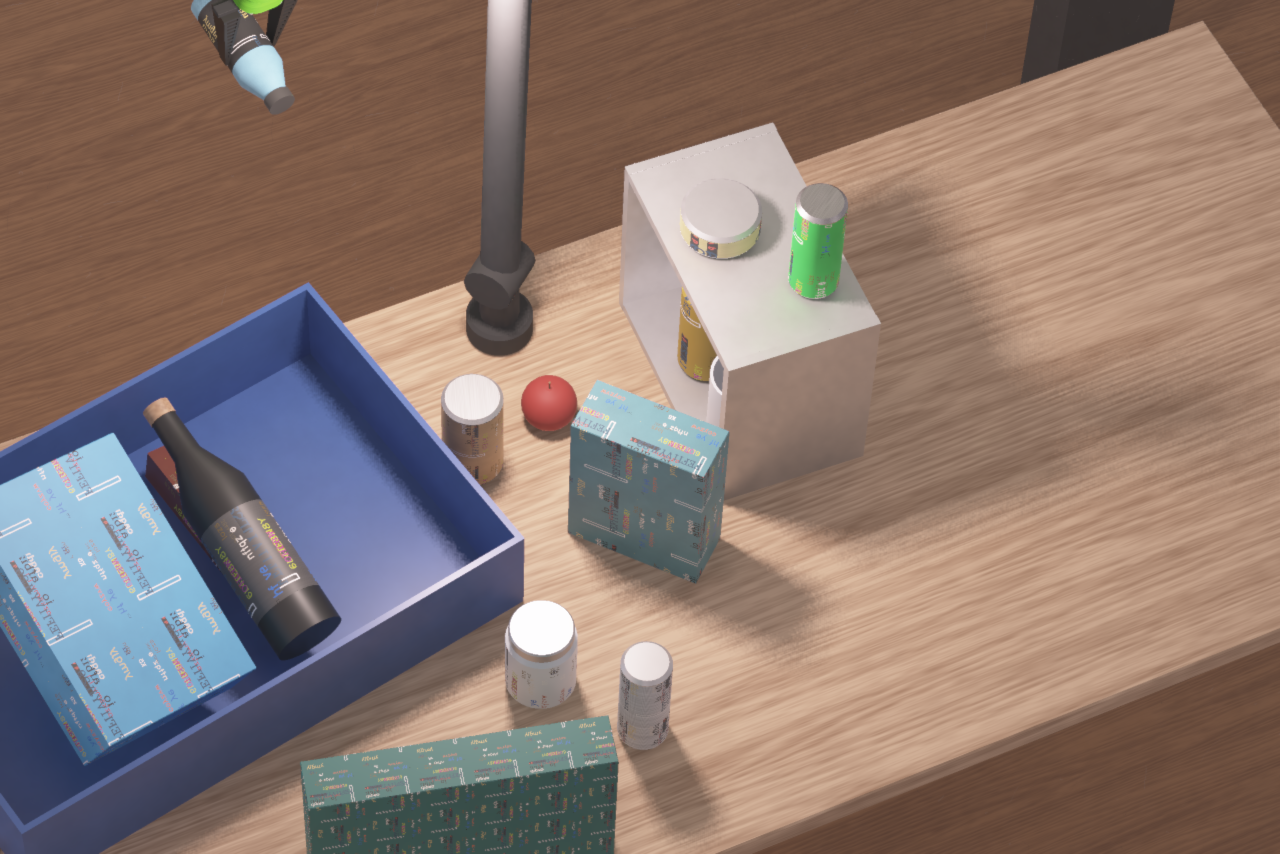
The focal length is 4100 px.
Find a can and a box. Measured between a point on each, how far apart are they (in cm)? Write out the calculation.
Can: at (474, 424), depth ≈ 429.0 cm
Box: at (646, 481), depth ≈ 421.3 cm
Gap in the image plane ≈ 18.9 cm
Depth gap = 429.0 - 421.3 = 7.7 cm
Distance = √(gap in the image plane² + depth gap²) = √(18.9² + 7.7²) = 20.4 cm
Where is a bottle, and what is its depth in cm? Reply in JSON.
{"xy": [251, 58], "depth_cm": 428.9}
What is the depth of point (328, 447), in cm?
440.7
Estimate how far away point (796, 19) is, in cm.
582.3
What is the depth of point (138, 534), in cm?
414.6
